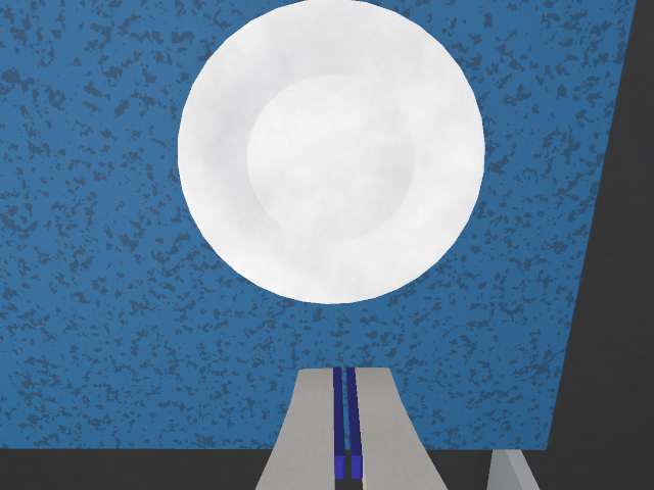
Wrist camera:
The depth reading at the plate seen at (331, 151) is 36.5 centimeters.
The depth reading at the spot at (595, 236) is 124.9 centimeters.
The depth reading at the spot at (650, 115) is 114.1 centimeters.
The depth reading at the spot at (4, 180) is 37.9 centimeters.
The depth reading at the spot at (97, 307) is 41.8 centimeters.
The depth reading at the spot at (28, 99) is 35.7 centimeters.
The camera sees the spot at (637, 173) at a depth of 119.0 centimeters.
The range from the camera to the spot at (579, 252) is 39.7 centimeters.
